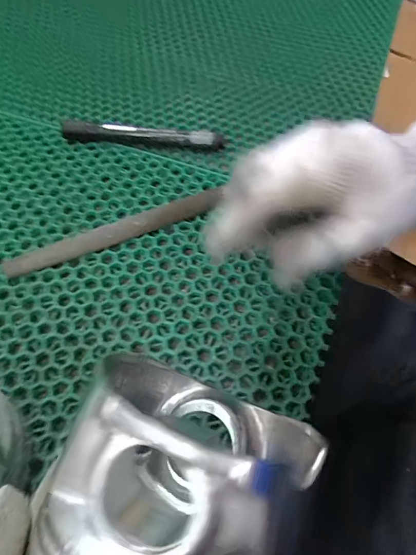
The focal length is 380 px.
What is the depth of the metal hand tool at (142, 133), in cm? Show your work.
Opposite edges: (60, 129), (225, 143)
Physical size parallel to the image plane ≈ 14.7 cm
Size in pixels = √((225 - 60)² + (143 - 129)²) = 166 px
Depth = focal length · physical size / size in pixels = 380 · 14.7 / 166 = 33.7 cm
